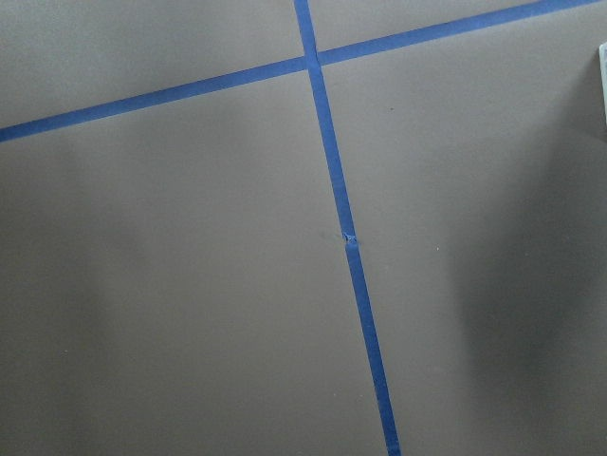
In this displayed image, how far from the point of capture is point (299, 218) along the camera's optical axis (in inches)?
13.08

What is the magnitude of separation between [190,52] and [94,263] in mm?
176

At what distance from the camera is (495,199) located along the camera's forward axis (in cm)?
32.4

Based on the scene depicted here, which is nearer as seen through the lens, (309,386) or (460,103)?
(460,103)

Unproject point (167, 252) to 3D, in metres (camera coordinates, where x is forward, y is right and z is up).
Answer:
(0.339, -0.105, -0.017)

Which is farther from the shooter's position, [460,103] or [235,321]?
[235,321]

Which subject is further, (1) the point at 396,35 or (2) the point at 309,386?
(2) the point at 309,386

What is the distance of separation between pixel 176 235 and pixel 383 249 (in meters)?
0.157

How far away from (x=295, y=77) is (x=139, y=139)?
0.126 meters

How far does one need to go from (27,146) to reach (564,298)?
16.61 inches

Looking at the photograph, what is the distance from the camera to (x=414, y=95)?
1.053 feet

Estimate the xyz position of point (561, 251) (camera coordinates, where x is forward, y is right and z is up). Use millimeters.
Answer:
(325, 190, -15)

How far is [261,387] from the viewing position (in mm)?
344

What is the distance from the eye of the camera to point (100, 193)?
1.108 ft

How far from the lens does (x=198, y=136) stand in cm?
33.1

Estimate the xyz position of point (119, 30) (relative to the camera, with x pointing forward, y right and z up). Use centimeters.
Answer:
(32.7, -13.7, 14.8)

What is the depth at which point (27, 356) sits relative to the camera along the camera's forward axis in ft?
1.152

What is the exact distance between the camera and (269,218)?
13.12 inches

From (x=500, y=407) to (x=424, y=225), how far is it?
15.1 cm

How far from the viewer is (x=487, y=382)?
13.20 inches

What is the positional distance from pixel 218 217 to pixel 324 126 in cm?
10.4
